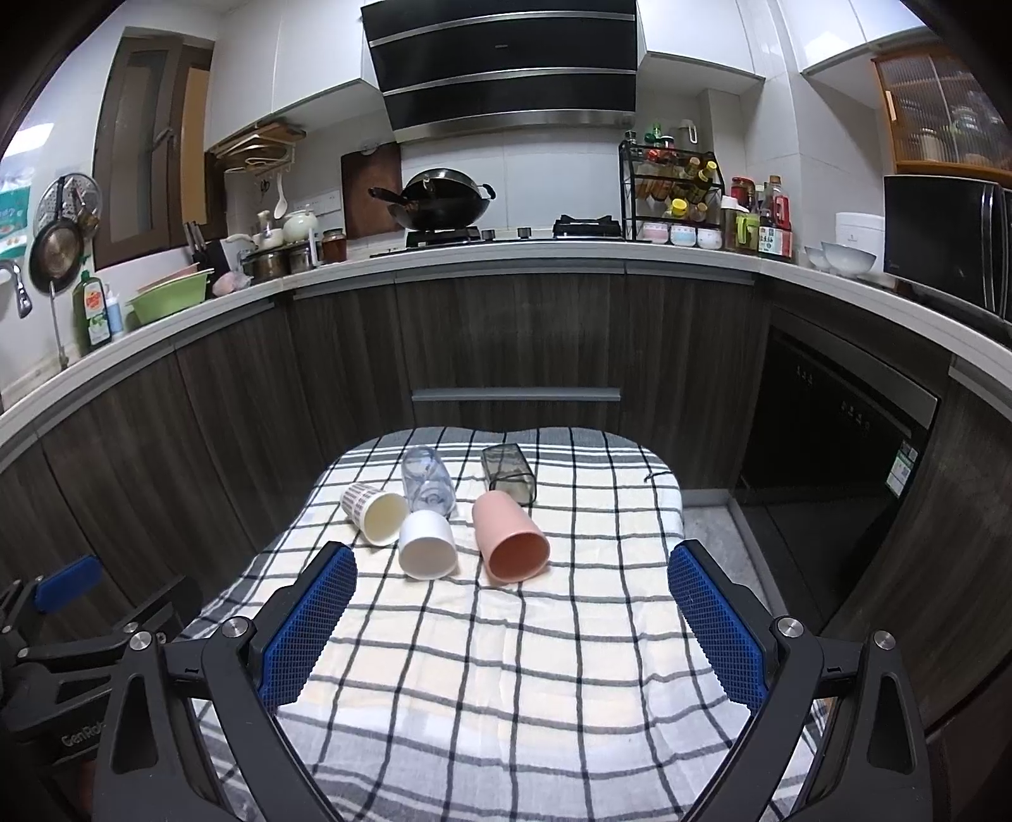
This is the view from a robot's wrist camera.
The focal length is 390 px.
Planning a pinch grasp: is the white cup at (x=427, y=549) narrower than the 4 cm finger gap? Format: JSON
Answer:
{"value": false}
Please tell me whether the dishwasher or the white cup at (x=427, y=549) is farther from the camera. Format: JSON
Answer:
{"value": "dishwasher"}
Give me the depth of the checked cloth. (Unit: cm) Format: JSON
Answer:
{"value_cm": 29.5}
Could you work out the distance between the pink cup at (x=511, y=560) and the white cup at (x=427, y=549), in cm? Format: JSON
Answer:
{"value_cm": 9.9}
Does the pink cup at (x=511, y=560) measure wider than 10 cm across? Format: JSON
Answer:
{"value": false}
